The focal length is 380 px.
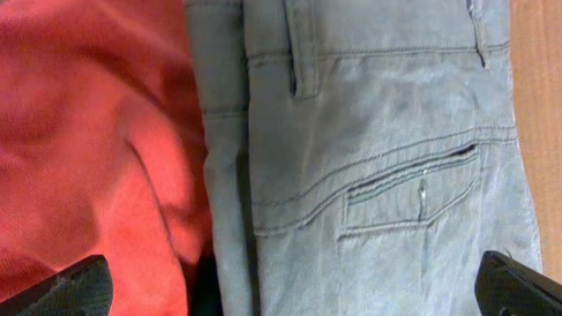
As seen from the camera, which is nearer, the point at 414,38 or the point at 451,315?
the point at 414,38

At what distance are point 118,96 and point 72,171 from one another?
0.090 ft

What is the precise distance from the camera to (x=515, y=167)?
0.24 metres

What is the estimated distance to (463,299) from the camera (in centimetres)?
22.0

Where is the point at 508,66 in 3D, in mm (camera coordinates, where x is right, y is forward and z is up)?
(143, 229, 58)

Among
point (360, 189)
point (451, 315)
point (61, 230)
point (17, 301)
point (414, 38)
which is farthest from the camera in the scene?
point (451, 315)

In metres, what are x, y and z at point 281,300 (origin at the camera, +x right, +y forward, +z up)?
(0.000, 0.125, -0.047)

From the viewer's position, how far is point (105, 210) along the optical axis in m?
0.12

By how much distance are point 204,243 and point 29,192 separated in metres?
0.06

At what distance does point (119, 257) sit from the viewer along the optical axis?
4.84 inches

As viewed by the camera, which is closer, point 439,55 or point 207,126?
point 207,126

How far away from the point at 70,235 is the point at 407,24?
15.9cm

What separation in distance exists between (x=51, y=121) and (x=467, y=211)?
20.6 cm

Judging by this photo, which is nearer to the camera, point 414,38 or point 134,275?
point 134,275

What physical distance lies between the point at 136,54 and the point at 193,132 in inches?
1.32

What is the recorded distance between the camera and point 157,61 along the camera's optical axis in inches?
5.13

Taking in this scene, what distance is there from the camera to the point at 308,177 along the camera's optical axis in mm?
132

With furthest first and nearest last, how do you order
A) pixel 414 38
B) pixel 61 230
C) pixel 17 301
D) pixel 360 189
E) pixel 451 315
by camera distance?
pixel 451 315, pixel 414 38, pixel 360 189, pixel 61 230, pixel 17 301

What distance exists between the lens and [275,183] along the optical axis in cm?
12.2

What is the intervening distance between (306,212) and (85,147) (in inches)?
2.91

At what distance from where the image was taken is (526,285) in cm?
7.5

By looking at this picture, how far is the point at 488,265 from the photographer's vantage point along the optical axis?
0.09 m

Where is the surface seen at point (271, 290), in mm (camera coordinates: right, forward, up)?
(-3, 123, -43)
